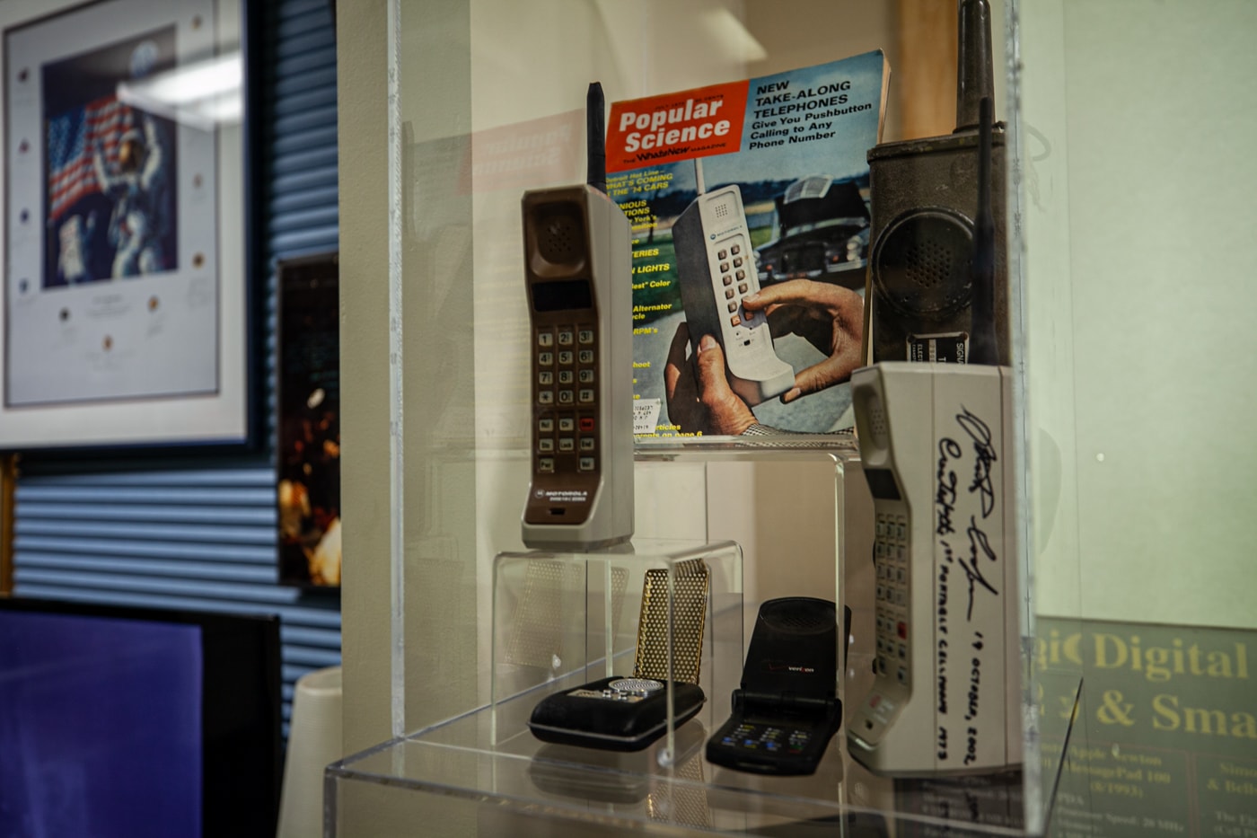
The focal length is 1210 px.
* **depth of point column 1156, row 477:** 93.2 cm
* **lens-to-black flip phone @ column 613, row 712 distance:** 78.1 cm
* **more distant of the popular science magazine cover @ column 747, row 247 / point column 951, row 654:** The popular science magazine cover @ column 747, row 247
